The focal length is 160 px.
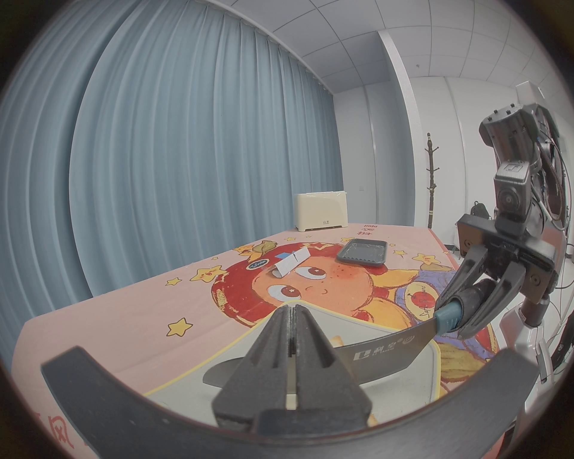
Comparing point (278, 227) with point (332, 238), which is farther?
point (278, 227)

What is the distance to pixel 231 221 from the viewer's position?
3.333 ft

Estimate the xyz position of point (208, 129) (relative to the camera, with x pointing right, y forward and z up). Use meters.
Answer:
(-0.484, 0.794, 0.619)

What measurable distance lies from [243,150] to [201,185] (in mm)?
404

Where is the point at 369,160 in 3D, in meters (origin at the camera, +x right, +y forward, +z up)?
(1.307, 2.146, 1.071)

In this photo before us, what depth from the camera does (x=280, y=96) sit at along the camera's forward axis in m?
1.253

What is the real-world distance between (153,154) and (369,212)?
2688 mm

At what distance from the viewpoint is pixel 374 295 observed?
0.198m

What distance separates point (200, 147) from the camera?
0.776 m

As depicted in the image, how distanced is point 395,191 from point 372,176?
0.435m

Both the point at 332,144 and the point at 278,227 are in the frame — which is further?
the point at 332,144

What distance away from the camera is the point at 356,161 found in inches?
90.20

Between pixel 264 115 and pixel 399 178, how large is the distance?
201.3 cm

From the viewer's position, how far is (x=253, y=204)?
1.180 meters

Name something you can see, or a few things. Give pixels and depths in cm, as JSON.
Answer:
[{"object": "knife", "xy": [382, 353], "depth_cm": 6.6}, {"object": "dark rectangular plate", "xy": [361, 252], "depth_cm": 35.2}]

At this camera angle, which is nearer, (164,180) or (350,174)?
(164,180)

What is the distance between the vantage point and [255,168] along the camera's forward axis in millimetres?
1143

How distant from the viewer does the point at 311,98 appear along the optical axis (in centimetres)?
169.2
